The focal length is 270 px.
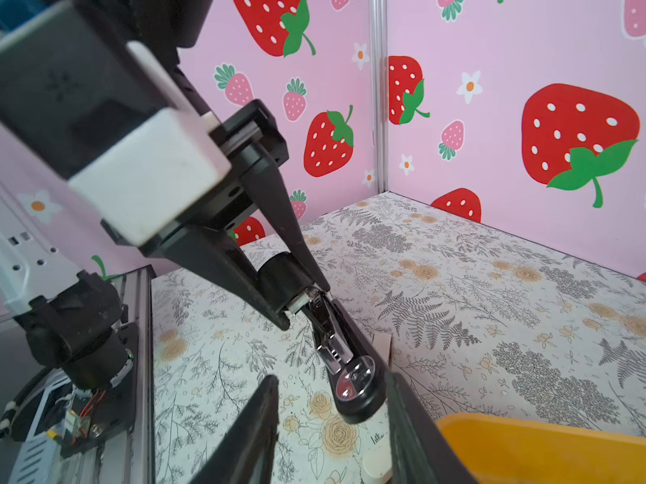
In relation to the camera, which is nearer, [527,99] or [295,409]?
[295,409]

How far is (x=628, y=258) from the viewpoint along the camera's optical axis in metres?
0.455

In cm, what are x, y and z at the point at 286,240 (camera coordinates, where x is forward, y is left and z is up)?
(15.2, 2.0, 0.1)

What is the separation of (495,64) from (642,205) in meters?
0.354

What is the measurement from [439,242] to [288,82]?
528 millimetres

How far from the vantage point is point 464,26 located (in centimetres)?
57.3

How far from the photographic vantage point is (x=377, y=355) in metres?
0.158

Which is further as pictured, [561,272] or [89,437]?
[561,272]

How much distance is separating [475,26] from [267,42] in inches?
18.23

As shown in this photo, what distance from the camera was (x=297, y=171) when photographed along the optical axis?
31.09 inches

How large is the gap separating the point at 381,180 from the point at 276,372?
0.720 metres

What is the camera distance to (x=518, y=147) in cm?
55.5

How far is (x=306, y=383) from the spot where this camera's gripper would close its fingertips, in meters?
0.295

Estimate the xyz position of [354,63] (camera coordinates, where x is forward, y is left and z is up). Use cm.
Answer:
(76.2, -9.1, 47.9)

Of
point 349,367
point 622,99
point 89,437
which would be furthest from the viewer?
point 622,99

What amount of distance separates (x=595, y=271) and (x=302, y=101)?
720 mm

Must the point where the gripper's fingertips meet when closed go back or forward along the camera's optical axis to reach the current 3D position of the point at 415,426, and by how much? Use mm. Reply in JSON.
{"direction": "back", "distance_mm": 27}

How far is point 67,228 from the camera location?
586mm

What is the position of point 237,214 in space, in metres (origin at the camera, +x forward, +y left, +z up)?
(0.184, 0.057, 0.018)

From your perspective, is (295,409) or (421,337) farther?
(421,337)

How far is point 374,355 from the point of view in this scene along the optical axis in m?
0.157

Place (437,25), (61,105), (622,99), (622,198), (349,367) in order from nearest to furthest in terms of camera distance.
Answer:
(61,105) < (349,367) < (622,99) < (622,198) < (437,25)

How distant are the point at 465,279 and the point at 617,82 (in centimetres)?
37.3

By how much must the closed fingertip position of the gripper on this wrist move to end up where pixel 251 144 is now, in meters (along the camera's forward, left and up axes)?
(0.046, 0.039, 0.095)

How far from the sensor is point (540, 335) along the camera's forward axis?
369 millimetres

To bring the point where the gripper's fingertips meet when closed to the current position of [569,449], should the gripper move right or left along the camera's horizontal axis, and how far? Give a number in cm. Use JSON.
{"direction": "right", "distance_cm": 20.1}

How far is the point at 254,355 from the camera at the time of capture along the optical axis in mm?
412
